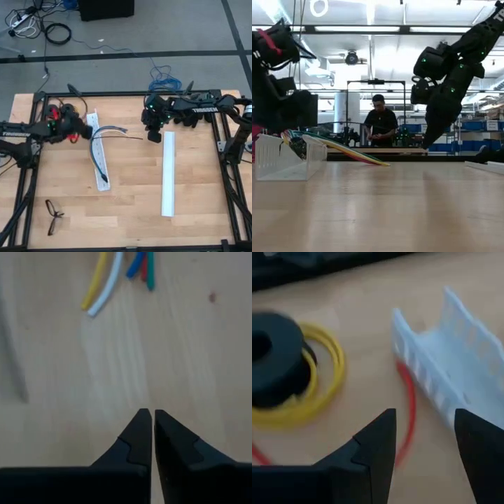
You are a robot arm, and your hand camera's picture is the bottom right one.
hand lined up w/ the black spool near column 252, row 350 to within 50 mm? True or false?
False.

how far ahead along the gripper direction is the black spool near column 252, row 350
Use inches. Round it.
3 in in the pointing direction.

